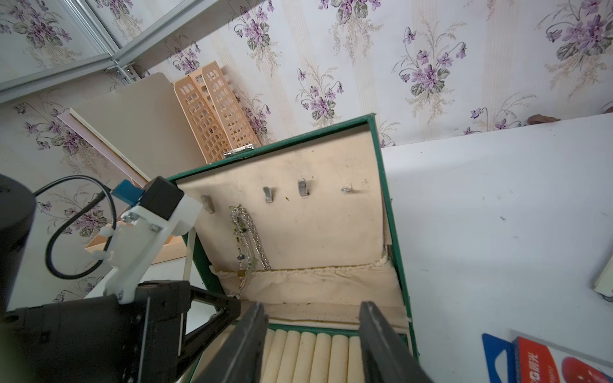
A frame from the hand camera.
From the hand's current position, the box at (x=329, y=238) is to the right.
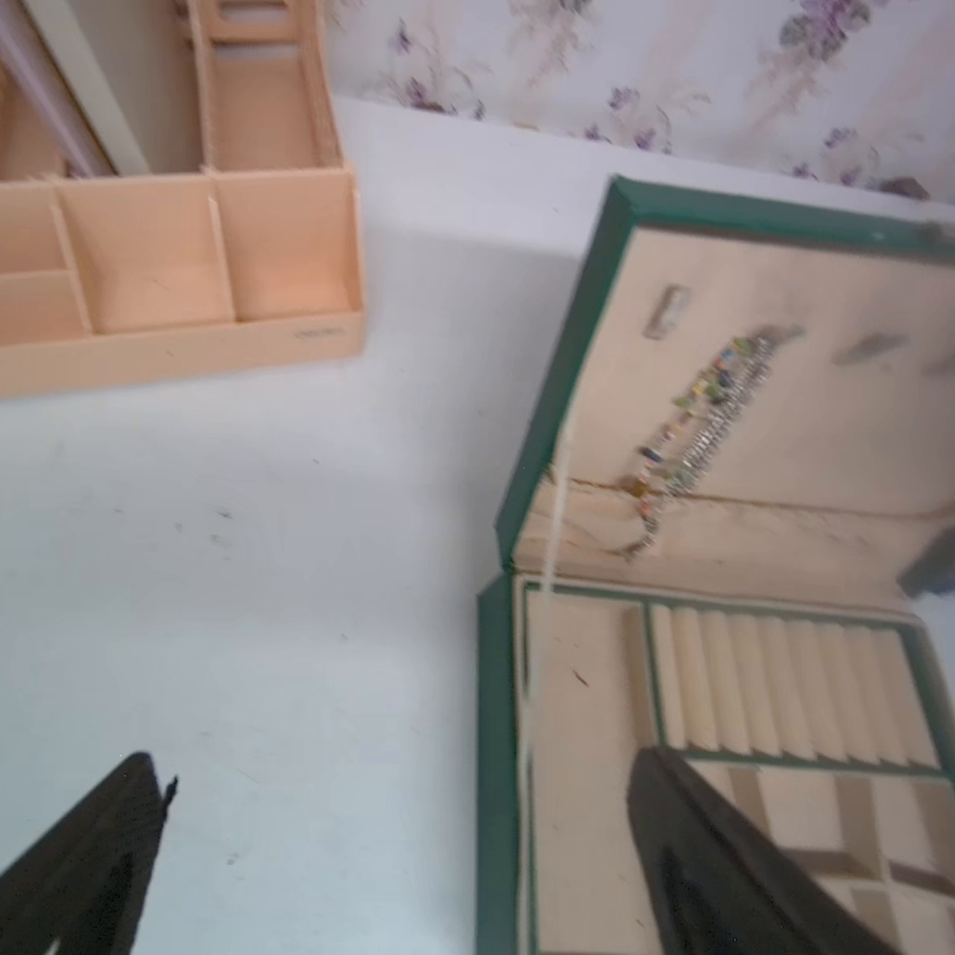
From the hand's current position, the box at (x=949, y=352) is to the right.
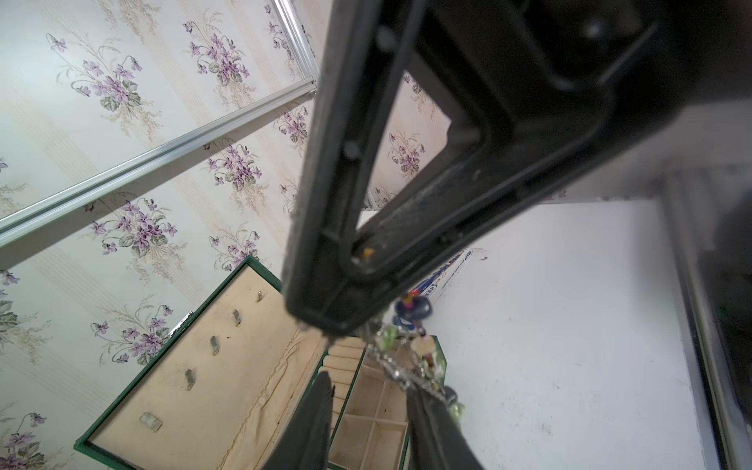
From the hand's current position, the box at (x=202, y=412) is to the left.
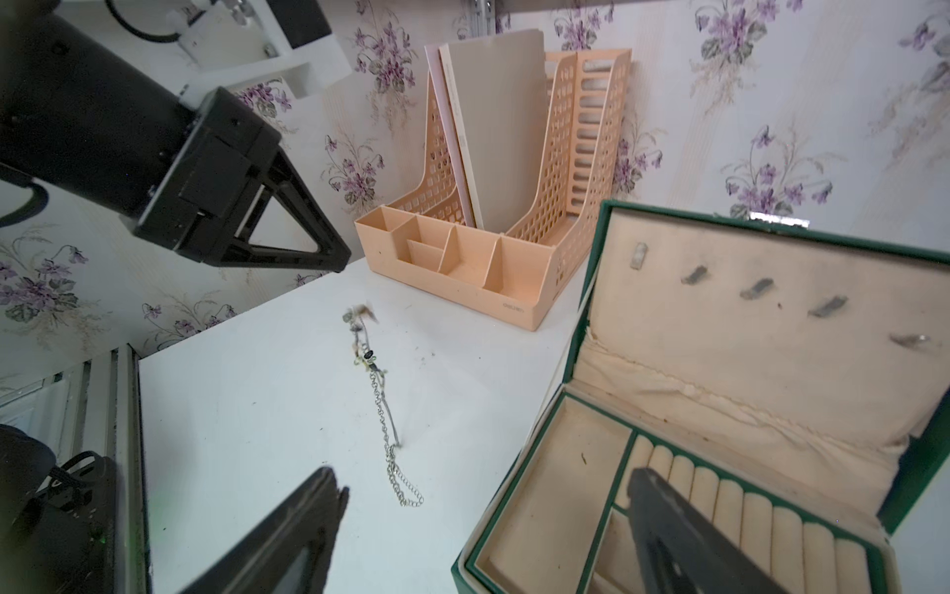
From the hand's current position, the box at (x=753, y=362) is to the right.
